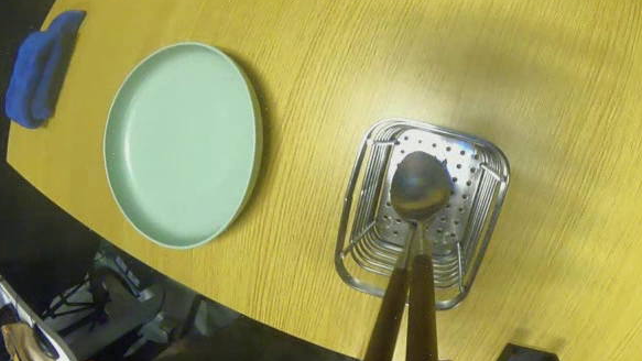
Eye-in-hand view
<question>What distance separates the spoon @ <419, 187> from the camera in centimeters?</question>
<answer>~23.3 centimeters</answer>
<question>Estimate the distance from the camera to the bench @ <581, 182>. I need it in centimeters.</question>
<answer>~21.3 centimeters</answer>
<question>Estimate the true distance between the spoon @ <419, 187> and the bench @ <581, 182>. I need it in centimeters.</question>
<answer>~12.4 centimeters</answer>
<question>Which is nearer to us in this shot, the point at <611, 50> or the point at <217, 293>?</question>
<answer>The point at <611, 50></answer>
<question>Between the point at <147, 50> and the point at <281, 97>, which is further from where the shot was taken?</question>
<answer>The point at <147, 50></answer>
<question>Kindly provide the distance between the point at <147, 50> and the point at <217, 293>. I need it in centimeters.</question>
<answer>~31.1 centimeters</answer>
